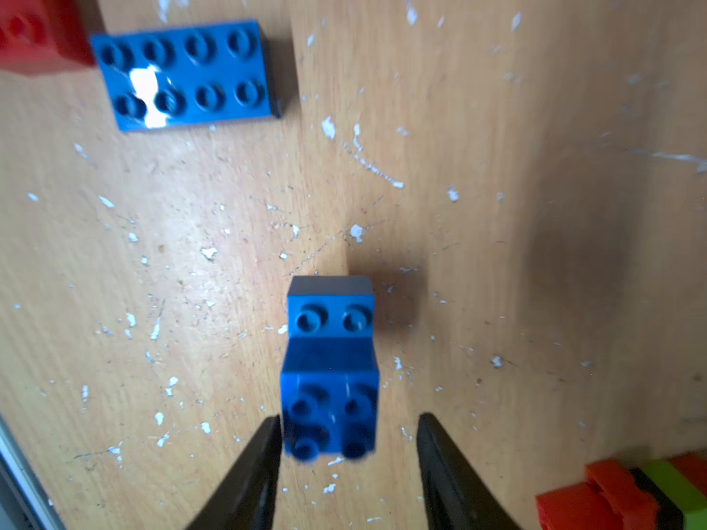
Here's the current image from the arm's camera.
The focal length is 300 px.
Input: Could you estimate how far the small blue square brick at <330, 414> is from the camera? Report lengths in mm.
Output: 93 mm
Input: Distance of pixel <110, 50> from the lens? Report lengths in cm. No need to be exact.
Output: 11 cm
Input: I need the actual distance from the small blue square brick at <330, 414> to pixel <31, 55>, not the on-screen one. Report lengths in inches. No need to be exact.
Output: 7 in
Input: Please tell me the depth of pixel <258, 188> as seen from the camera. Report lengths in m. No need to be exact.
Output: 0.14 m
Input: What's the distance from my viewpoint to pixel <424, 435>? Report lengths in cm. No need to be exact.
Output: 9 cm
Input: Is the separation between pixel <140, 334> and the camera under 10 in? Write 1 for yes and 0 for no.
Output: 1
